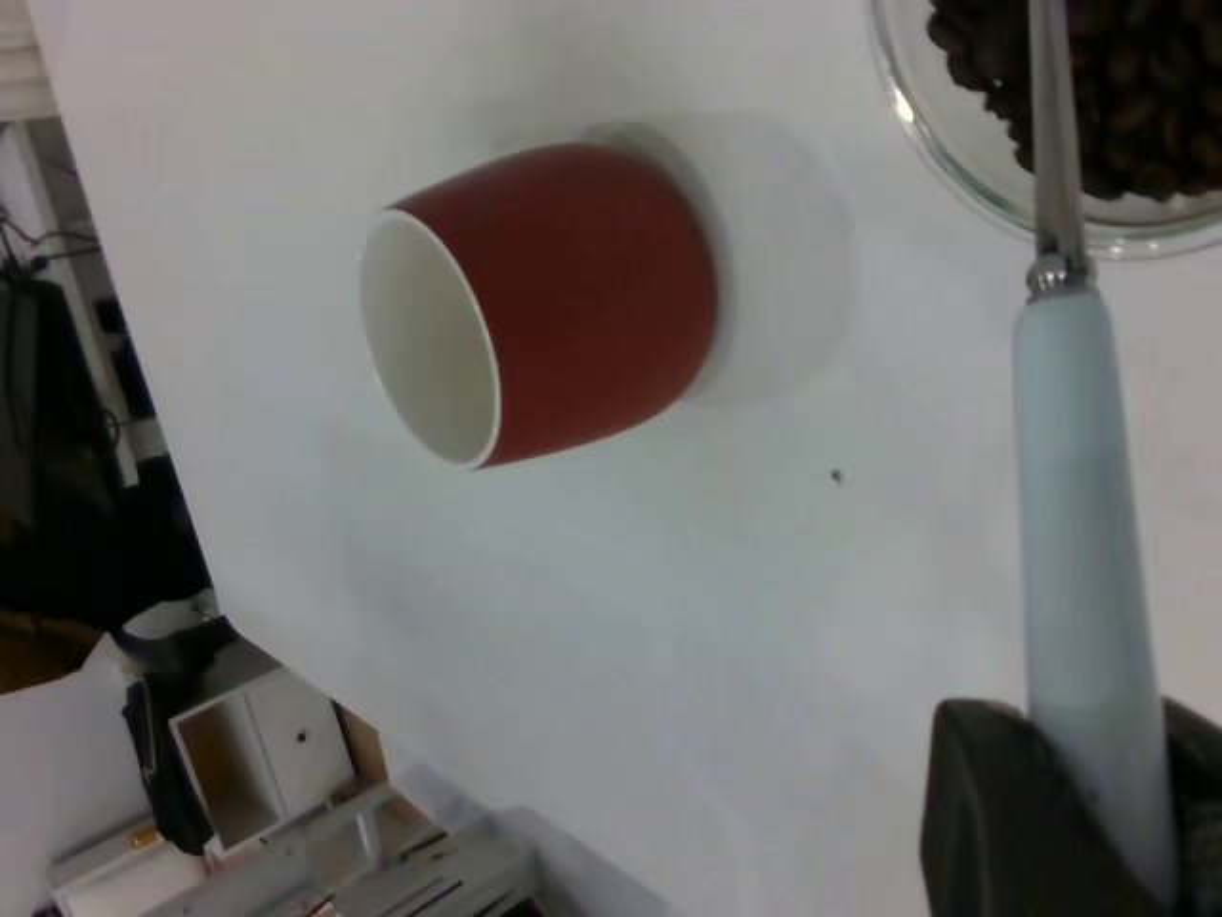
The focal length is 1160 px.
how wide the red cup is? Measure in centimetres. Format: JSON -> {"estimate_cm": 11}
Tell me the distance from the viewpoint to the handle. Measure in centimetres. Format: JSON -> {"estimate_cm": 11}
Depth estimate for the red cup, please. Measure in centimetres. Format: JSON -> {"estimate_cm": 32}
